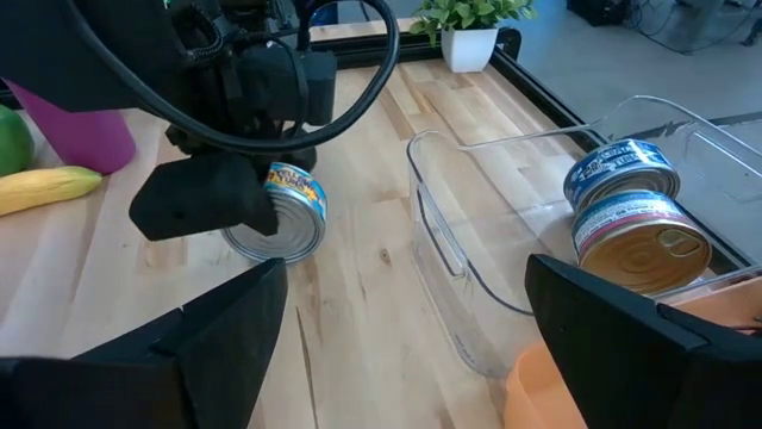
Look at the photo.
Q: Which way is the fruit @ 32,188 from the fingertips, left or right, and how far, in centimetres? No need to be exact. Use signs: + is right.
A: -35
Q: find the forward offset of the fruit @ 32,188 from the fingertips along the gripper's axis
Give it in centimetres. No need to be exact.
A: 26
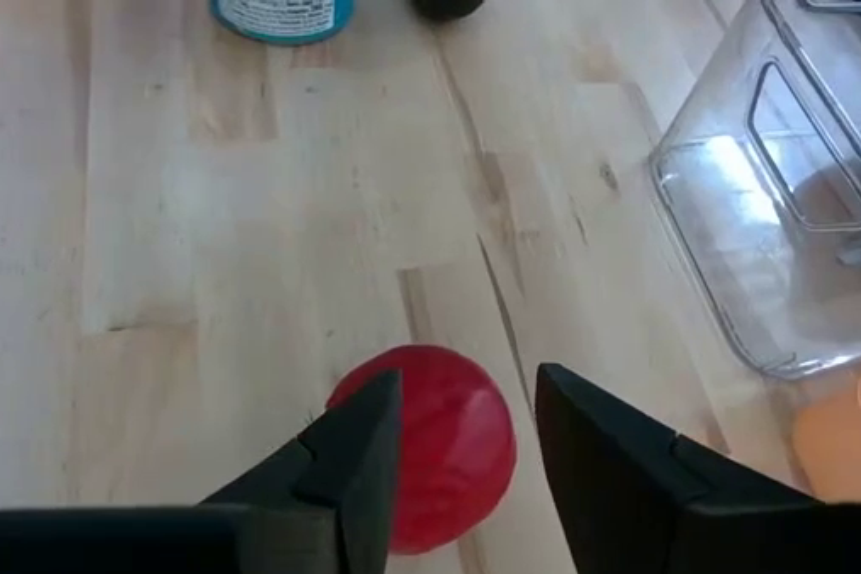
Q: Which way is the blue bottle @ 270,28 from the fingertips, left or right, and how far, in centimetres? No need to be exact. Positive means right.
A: -9
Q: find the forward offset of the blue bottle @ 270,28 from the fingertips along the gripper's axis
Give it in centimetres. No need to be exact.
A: 23
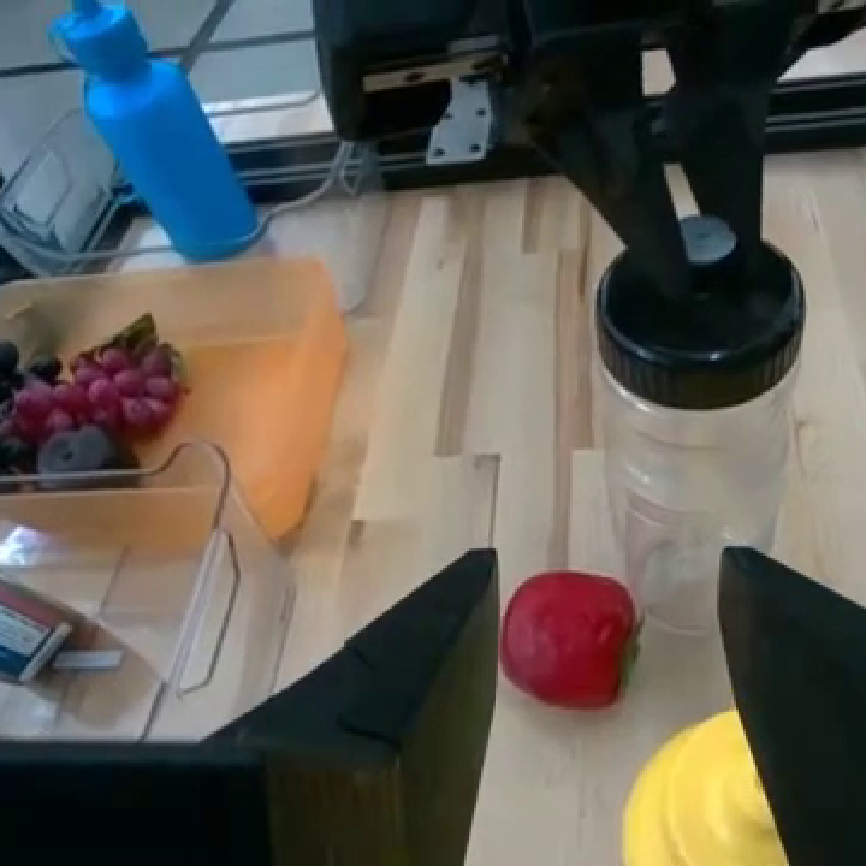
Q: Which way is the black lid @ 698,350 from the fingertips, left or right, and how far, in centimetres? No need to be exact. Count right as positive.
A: 4
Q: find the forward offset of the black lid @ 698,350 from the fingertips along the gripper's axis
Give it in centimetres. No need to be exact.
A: 13
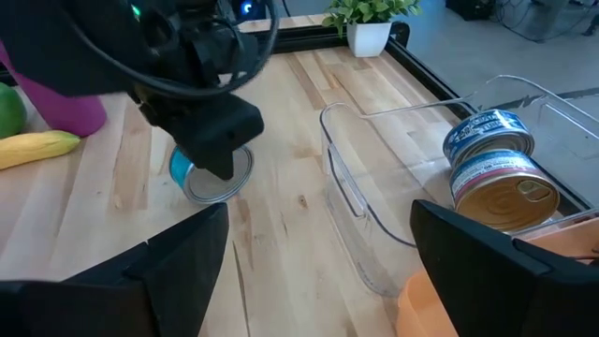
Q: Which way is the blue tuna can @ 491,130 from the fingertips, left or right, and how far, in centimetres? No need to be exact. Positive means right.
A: 19
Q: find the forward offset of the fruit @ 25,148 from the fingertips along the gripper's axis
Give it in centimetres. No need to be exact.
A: 26
